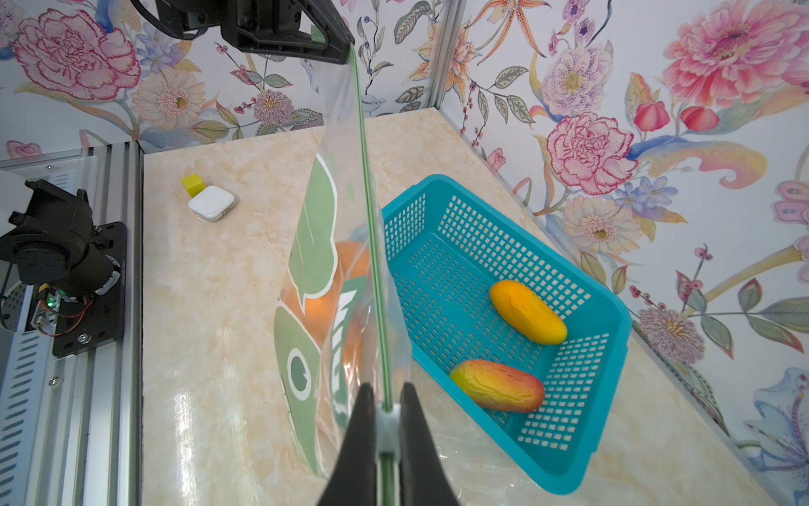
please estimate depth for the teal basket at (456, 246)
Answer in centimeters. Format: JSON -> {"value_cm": 52}
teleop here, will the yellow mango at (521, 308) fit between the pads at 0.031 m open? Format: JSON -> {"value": false}
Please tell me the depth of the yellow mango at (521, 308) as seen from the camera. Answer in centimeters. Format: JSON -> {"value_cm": 43}
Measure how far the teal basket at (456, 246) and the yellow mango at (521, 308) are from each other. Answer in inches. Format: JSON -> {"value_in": 6}
